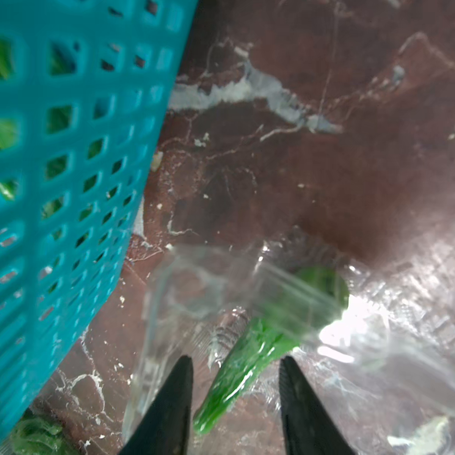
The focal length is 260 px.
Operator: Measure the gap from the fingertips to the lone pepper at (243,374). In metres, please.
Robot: 0.026 metres.
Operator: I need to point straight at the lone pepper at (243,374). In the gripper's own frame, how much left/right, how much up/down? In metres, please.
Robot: Right 0.003 metres / down 0.022 metres.
